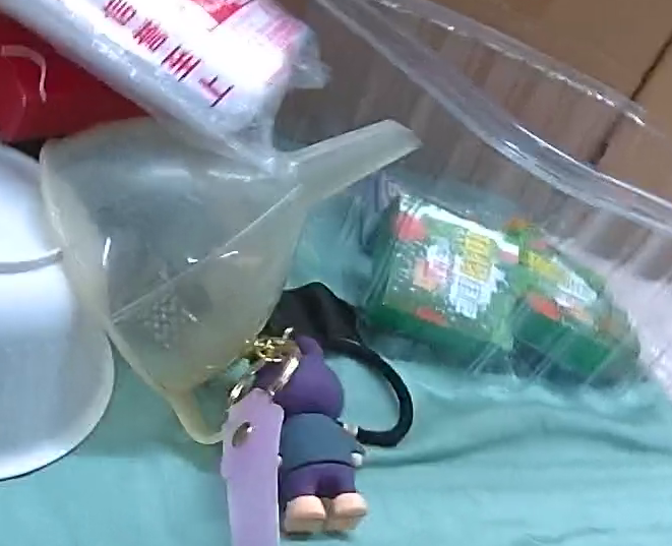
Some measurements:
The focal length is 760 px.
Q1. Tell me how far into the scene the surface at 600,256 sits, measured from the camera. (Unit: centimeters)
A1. Roughly 29.2 centimetres.

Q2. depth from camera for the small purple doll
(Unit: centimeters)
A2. 21.6 centimetres from the camera.

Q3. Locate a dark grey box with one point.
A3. There isn't a dark grey box in this view.

